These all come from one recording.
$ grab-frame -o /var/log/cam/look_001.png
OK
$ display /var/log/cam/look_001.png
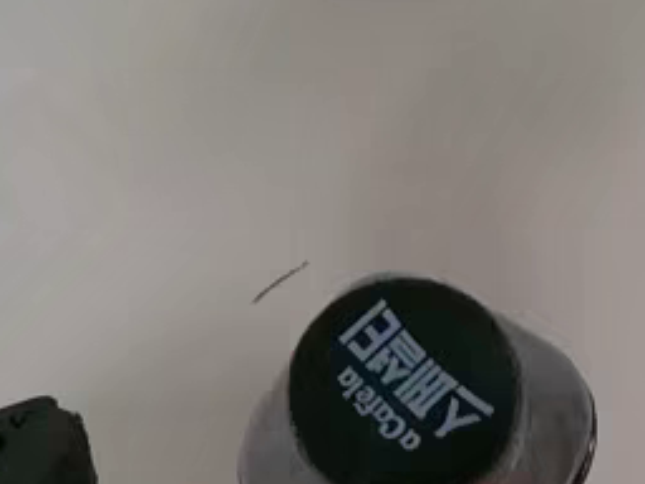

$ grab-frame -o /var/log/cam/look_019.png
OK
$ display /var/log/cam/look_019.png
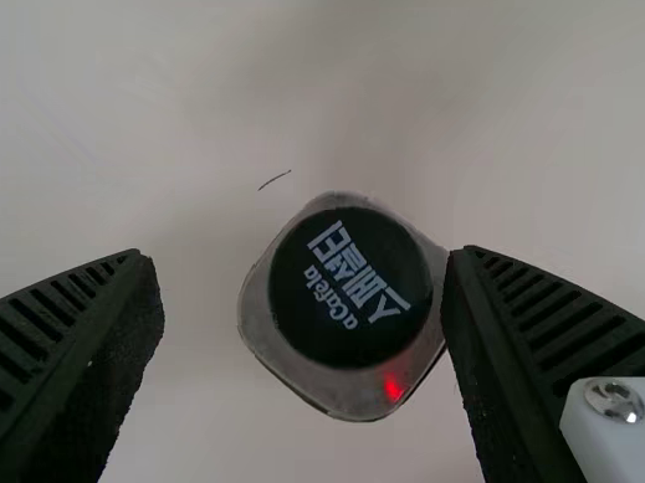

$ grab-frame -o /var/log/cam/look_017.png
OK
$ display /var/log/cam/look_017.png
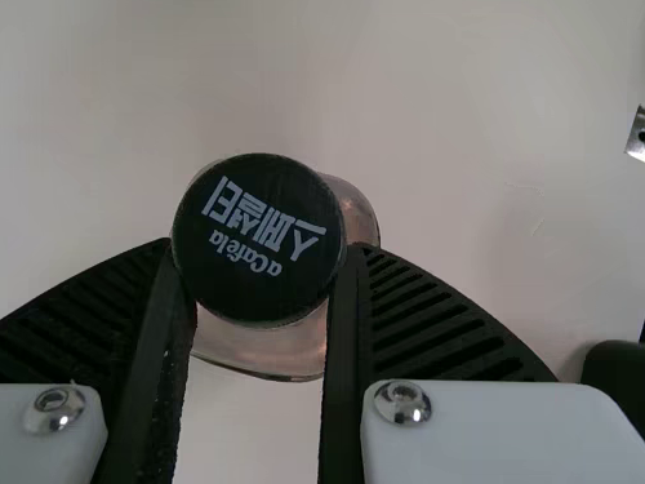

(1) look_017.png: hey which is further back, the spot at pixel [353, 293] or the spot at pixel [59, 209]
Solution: spot at pixel [59, 209]
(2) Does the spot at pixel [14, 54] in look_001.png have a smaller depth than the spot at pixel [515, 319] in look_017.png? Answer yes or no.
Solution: No
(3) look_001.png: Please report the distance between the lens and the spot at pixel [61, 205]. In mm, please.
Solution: 362
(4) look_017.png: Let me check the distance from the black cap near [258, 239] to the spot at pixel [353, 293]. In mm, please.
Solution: 23
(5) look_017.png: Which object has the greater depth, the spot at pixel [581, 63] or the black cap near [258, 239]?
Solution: spot at pixel [581, 63]
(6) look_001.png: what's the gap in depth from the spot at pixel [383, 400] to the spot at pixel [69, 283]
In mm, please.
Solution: 201
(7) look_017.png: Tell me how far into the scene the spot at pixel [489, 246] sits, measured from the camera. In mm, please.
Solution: 316
